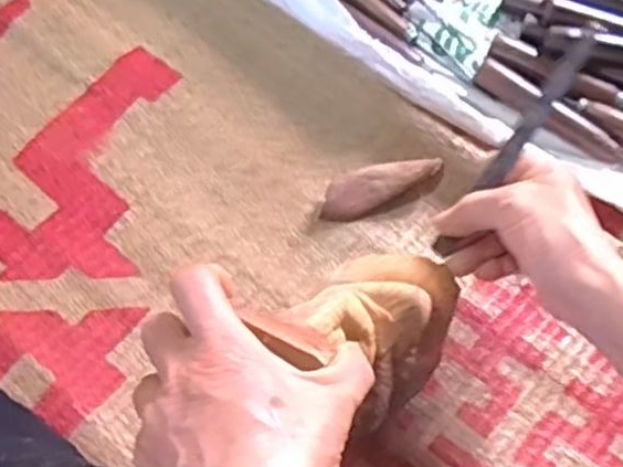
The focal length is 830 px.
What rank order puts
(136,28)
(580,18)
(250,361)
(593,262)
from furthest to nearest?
(136,28)
(580,18)
(593,262)
(250,361)

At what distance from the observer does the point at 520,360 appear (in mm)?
551

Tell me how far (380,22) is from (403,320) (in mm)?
273

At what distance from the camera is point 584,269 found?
0.423m

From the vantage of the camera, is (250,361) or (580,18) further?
(580,18)

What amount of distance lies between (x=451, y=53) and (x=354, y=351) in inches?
13.64

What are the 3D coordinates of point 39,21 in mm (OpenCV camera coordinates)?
(-215, -168, 673)

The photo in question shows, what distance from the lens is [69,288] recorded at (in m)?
0.591

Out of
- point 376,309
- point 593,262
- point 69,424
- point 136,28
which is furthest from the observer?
point 136,28

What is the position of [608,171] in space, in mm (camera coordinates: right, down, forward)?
(219, -46, 597)

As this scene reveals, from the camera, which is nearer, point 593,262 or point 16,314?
point 593,262

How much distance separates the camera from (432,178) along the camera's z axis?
590mm

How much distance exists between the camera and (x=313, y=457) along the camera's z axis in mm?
321

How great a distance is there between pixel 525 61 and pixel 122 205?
31.9 centimetres

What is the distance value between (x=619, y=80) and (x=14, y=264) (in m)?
0.461

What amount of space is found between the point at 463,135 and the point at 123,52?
0.276 m

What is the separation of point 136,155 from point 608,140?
35.1cm

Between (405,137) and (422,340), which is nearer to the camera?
(422,340)

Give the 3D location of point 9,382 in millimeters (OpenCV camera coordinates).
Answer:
(-199, 99, 560)

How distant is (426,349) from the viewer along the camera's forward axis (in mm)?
497

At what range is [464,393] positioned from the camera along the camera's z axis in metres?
0.548

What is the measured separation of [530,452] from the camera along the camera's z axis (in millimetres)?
527

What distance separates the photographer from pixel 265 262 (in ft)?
1.938
